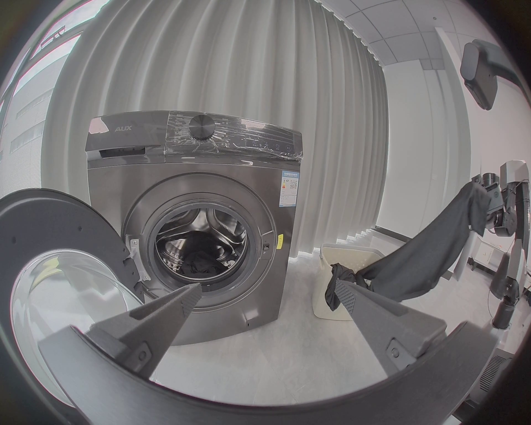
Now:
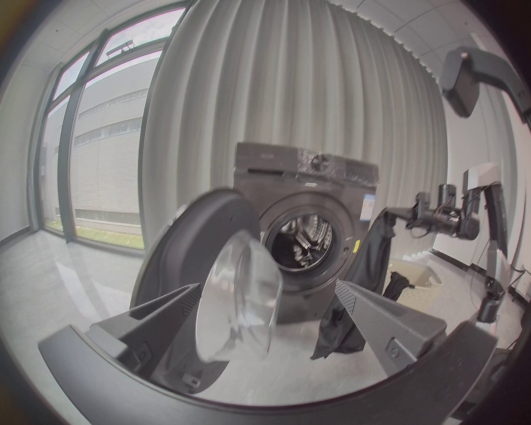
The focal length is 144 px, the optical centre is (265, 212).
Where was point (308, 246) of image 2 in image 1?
[229, 242]
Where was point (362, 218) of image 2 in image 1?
[282, 204]
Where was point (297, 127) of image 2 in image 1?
[211, 100]
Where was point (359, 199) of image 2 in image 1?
[275, 178]
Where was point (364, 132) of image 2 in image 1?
[295, 107]
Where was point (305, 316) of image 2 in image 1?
[235, 328]
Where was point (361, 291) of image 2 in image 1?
on the gripper
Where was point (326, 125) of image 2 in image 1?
[247, 97]
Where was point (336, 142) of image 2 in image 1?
[258, 116]
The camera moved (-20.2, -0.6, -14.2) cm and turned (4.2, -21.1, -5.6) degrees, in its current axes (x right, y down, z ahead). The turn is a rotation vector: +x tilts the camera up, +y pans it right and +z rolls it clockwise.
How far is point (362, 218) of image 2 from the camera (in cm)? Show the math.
In image 1: (282, 204)
Lens distortion: too large to triangulate
Depth ≈ 54.0 cm
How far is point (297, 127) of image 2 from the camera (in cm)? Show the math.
In image 1: (211, 100)
Lens distortion: too large to triangulate
Depth ≈ 88.4 cm
